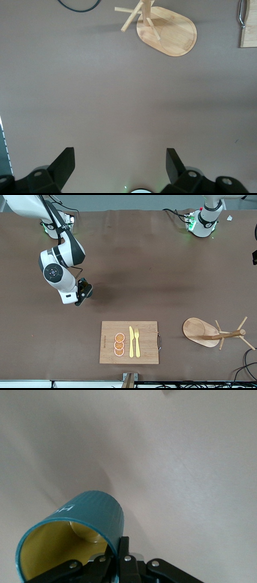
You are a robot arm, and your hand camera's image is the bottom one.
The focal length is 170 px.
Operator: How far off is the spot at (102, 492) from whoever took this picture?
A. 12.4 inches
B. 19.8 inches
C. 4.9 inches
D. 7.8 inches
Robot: D. 7.8 inches
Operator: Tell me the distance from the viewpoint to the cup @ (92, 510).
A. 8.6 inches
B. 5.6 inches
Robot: B. 5.6 inches
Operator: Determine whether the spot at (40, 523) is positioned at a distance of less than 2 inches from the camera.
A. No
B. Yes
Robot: A. No
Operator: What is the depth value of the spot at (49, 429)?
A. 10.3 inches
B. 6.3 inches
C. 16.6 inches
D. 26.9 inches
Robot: A. 10.3 inches
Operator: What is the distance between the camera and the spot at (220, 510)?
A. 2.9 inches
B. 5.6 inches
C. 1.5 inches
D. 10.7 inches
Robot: D. 10.7 inches
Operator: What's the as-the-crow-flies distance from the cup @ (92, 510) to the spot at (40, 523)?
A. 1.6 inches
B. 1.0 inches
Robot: A. 1.6 inches
